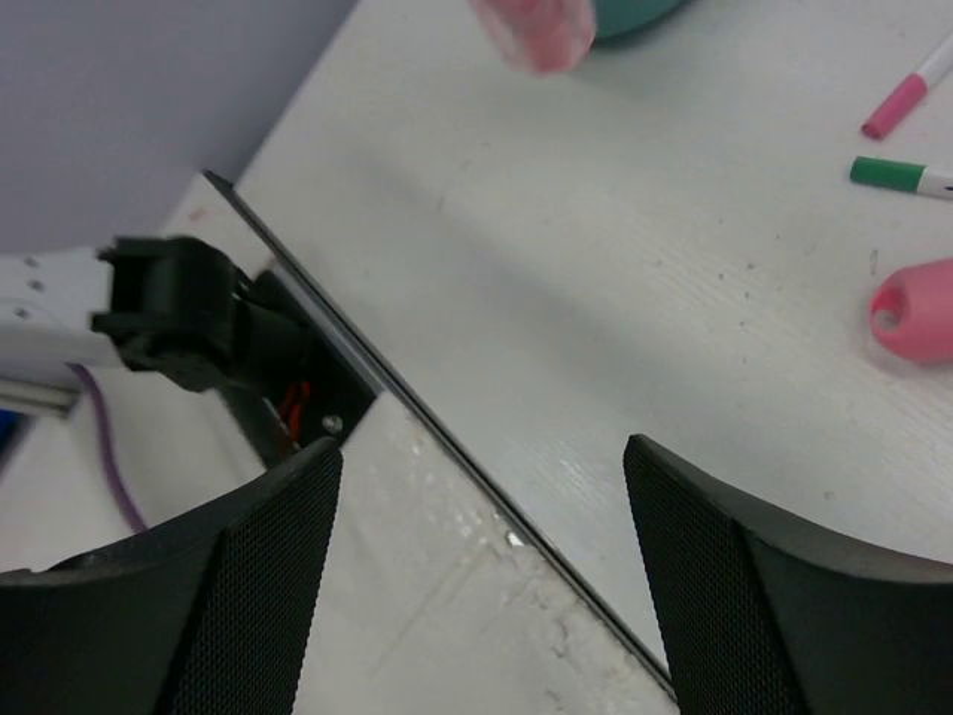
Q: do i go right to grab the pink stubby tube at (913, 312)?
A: yes
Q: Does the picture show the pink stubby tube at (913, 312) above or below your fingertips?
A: above
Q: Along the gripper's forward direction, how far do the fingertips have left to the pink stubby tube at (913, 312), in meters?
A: 0.085
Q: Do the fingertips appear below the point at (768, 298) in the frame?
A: yes
